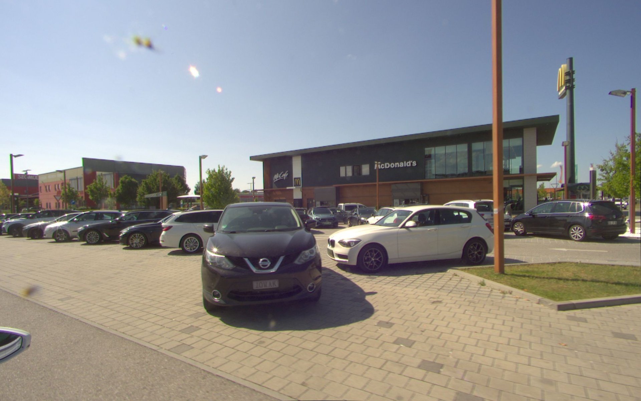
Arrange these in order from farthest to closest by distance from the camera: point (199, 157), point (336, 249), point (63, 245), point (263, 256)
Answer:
point (199, 157) > point (63, 245) > point (336, 249) > point (263, 256)

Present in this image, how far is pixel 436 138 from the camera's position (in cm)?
3792

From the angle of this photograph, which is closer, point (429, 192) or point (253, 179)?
point (429, 192)

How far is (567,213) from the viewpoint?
41.9ft

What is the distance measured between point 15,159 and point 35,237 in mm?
13466

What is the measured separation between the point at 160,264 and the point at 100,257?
10.0 feet

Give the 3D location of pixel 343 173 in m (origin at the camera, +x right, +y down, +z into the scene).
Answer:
(3.13, -4.49, 46.45)

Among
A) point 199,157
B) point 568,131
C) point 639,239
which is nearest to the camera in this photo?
point 639,239

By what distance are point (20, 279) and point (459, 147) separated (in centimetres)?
3934

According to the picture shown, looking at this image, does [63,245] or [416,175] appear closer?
[63,245]

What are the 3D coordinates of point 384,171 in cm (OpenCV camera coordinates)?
(826, -435, 4273)

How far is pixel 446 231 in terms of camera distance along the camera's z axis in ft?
25.5

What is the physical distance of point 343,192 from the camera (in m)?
46.2

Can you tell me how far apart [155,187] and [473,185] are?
3901 centimetres

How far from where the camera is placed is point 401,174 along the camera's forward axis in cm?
4152

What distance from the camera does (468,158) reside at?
37152 millimetres

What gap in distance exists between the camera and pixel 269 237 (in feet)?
16.1

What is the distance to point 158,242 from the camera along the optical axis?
1312 centimetres

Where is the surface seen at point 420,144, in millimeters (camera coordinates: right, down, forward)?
(12181, -7261, 40070)

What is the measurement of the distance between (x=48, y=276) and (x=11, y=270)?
180 cm

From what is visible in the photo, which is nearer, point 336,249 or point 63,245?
point 336,249

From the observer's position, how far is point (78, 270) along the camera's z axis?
27.7 ft

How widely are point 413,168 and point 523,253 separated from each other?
31666 mm
